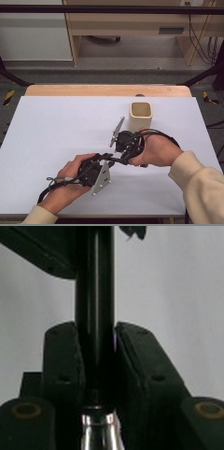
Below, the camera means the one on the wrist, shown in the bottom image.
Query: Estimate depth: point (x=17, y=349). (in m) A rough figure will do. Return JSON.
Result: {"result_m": 0.19}
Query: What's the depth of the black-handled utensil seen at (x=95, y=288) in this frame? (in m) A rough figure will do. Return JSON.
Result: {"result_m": 0.09}
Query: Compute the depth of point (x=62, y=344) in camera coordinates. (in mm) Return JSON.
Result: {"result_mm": 84}
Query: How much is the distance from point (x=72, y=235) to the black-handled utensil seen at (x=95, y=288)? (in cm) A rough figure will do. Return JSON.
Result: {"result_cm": 2}
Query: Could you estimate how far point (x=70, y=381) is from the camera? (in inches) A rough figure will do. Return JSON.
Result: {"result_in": 3}
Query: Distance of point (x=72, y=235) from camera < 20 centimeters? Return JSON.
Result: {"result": true}
